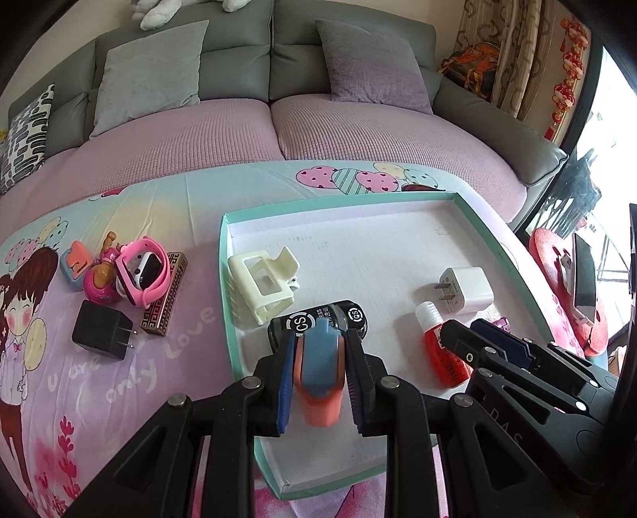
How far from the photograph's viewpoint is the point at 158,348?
6.42 inches

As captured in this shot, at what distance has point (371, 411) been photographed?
7.0 cm

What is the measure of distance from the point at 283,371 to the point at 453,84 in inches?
52.73

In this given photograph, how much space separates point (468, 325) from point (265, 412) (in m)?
0.21

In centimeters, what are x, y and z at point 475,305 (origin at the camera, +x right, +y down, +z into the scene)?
(14.3, 2.7, 18.6)

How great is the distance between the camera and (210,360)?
0.17 m

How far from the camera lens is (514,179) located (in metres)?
0.55

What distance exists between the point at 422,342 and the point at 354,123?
49.0 centimetres

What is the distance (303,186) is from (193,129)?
0.35 m

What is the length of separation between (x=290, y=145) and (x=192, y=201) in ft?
0.88

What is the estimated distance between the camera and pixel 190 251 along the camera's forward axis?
0.22m

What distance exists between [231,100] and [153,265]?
2.387 ft

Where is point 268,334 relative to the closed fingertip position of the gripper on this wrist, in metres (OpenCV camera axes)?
(-0.034, 0.008, 0.038)

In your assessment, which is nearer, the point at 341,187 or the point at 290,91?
the point at 341,187

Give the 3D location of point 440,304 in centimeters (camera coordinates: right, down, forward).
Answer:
(11.5, 2.8, 20.8)

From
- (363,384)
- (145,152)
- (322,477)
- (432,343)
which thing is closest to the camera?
(363,384)

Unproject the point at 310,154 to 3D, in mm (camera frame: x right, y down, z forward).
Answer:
(-12, -223, 417)

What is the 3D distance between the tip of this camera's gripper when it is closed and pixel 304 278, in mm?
88

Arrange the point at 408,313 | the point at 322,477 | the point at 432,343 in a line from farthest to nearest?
the point at 408,313 > the point at 432,343 > the point at 322,477

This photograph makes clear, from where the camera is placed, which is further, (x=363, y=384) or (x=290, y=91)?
(x=290, y=91)

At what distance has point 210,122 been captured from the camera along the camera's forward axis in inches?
17.83

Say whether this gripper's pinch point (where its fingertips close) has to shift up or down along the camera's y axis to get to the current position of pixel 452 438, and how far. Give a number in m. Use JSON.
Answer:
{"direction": "down", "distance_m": 0.017}

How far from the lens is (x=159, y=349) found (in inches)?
6.41

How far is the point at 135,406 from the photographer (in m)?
0.13

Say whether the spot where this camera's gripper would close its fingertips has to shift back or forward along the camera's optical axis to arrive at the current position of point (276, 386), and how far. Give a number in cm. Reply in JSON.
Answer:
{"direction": "back", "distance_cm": 5.1}

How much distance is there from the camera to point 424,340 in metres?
0.19

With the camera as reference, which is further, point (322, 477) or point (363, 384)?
point (322, 477)
